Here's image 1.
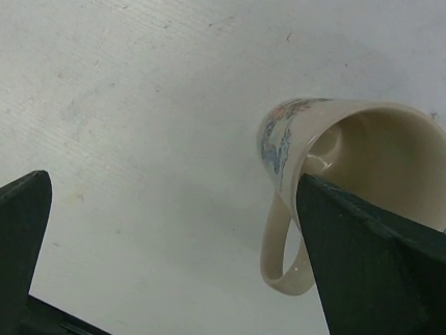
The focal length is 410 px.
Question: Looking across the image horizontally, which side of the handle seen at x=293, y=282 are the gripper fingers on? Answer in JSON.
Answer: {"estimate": "left"}

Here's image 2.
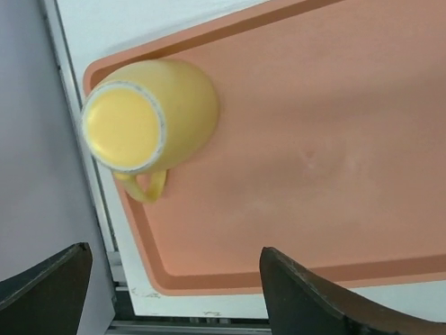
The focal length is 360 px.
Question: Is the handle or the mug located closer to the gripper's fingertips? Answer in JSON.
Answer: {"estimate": "mug"}

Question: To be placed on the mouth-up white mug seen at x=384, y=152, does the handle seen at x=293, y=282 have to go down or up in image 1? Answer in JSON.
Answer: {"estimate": "up"}

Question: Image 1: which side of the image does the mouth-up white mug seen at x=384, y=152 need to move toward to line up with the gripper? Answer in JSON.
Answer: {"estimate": "left"}

